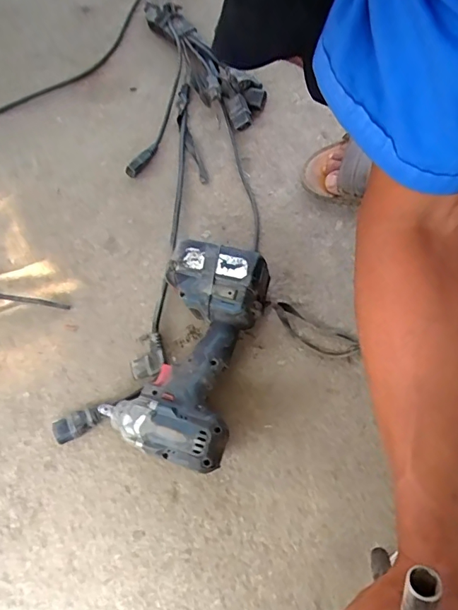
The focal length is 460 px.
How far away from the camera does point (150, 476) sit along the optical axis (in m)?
0.501

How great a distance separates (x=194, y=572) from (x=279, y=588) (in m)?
0.086

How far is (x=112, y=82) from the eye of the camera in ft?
1.998

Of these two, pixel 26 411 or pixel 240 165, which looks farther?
pixel 240 165

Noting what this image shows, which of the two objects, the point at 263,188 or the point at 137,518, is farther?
the point at 263,188

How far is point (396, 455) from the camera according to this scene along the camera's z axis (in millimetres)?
318

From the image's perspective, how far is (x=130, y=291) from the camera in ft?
1.893

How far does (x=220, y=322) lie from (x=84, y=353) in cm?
17.7

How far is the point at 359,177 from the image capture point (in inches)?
22.51

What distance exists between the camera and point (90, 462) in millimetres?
511

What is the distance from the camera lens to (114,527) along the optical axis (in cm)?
48.4

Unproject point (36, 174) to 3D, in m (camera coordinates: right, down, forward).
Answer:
(-0.251, -0.171, 0.593)

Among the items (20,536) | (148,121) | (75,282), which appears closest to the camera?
(20,536)

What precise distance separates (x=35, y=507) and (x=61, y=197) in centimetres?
37.3

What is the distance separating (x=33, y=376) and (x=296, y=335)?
1.039ft

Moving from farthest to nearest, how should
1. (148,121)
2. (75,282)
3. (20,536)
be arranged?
(148,121) → (75,282) → (20,536)

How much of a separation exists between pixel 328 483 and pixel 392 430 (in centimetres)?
19.4

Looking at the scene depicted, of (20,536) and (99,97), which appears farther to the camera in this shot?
(99,97)

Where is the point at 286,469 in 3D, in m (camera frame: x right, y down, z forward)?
(0.063, 0.180, 0.497)

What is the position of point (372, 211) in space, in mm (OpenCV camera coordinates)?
(102, -66, 323)

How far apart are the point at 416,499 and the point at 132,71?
59.6 centimetres

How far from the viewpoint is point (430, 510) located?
298 mm

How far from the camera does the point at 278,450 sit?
1.656ft
